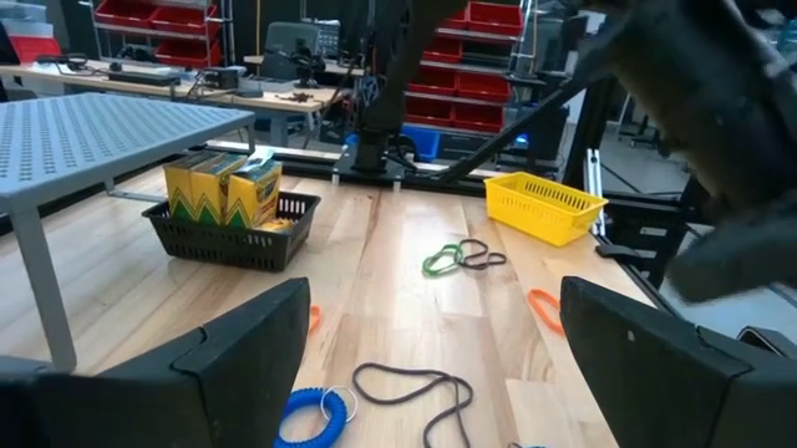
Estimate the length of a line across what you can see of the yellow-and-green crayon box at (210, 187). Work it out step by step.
True size ≈ 7.5 cm
Edges: (199, 220), (222, 155)
Apparent size = √((222 − 199)² + (220 − 155)²) = 69 px
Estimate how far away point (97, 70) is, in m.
1.987
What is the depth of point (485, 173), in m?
0.784
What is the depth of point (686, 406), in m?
0.066
